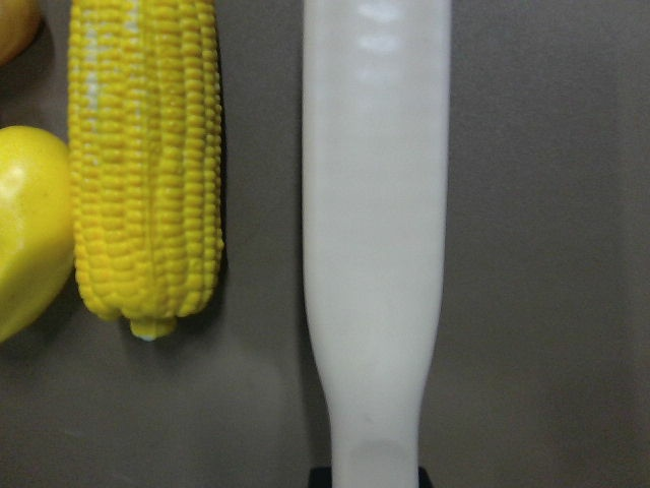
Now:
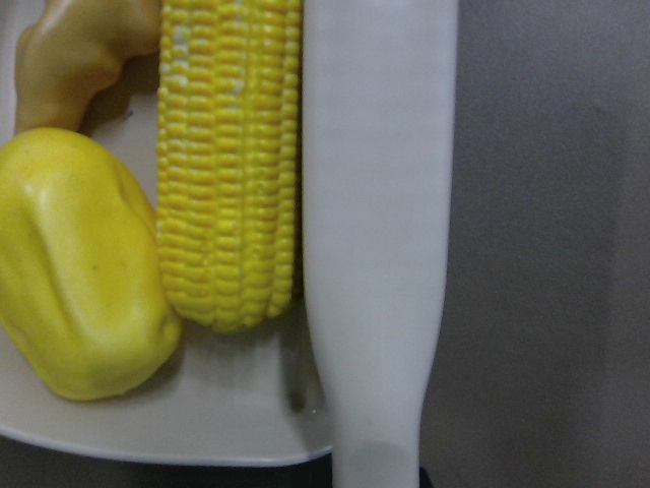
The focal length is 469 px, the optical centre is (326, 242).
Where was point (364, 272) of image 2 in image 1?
moved
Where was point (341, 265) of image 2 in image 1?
moved
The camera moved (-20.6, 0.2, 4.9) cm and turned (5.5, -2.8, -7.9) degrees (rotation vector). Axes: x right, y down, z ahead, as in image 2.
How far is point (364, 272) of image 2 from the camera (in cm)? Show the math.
Match in image 1: it moved, so can't triangulate
Depth: about 11.6 cm
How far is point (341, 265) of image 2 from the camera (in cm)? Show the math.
Match in image 1: it moved, so can't triangulate
Depth: about 11.7 cm
